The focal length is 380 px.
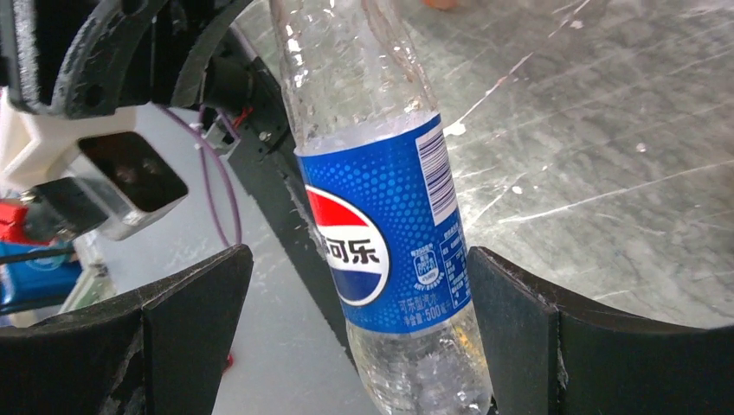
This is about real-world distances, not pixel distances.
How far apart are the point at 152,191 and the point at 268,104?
32.2 cm

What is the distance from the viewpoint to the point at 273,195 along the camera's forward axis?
46.8cm

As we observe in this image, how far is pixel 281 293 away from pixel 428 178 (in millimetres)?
386

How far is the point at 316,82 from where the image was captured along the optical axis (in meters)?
0.120

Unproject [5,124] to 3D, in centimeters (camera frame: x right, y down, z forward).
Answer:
(-12.9, -2.9, 13.0)

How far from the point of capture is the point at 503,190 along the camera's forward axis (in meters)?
0.334

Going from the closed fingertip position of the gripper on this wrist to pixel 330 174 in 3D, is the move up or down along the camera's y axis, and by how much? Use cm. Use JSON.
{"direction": "up", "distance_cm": 2.9}

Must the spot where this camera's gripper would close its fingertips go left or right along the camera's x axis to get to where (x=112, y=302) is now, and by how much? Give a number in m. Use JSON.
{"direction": "left", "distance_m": 0.056}

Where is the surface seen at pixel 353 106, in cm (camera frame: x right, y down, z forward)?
(-0.6, -3.1, 11.8)

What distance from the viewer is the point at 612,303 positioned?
293mm

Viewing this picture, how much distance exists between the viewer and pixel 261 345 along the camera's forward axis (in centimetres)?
48.6

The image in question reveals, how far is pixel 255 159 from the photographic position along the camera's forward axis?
0.483 metres

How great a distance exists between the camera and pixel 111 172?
15.5 centimetres

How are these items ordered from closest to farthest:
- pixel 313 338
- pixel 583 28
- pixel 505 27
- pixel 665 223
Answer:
1. pixel 665 223
2. pixel 583 28
3. pixel 505 27
4. pixel 313 338

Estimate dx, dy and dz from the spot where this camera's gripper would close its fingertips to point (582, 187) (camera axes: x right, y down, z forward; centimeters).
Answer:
(17.5, -3.4, 15.4)

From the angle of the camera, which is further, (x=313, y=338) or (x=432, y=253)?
(x=313, y=338)

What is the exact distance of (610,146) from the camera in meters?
0.293

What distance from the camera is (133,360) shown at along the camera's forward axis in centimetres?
7.8

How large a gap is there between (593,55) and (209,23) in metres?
0.287

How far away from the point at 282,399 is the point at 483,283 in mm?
434

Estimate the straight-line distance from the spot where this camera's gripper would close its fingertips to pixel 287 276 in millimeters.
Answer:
334

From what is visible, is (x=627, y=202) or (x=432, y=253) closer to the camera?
(x=432, y=253)

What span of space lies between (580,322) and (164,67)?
0.177 meters

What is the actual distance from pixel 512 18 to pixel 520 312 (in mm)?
314

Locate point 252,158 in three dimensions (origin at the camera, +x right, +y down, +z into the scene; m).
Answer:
(-0.158, -0.061, 0.486)

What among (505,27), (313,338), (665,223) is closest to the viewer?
(665,223)
